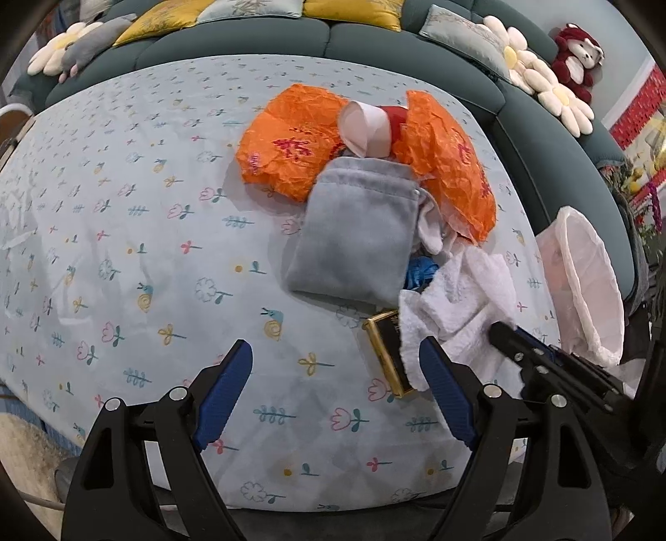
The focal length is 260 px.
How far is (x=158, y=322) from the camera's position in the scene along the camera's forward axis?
13.8cm

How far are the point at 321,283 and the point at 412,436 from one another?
0.391 feet

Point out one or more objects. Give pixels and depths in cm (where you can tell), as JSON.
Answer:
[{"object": "orange wrapper", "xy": [287, 145], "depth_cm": 18.4}, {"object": "paper cup", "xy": [366, 124], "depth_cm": 15.8}, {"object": "red plush toy", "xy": [578, 45]}, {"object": "patterned tablecloth", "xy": [124, 249], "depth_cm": 15.1}, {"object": "white paper towel", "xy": [453, 308], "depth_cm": 15.5}, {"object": "black-and-gold box", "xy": [384, 354], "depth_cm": 14.7}]

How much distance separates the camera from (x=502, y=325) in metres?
0.144

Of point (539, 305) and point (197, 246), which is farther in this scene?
point (539, 305)

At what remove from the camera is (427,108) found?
141 mm

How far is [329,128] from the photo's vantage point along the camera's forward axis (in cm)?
21.6

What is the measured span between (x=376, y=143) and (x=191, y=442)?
0.639 ft

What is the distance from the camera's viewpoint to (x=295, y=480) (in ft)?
0.377

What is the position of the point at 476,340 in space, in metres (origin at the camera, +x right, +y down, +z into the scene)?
(0.093, 0.045, 0.144)

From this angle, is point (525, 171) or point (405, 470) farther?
point (525, 171)

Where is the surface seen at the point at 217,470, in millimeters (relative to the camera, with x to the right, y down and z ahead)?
(-71, 122, 108)

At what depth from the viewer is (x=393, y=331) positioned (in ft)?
0.500

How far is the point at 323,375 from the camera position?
0.482ft

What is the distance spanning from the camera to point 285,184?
0.178 m

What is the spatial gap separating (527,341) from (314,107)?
0.853ft

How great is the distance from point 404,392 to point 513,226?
22.5 cm

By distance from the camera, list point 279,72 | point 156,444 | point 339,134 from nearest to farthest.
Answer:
point 156,444 → point 339,134 → point 279,72
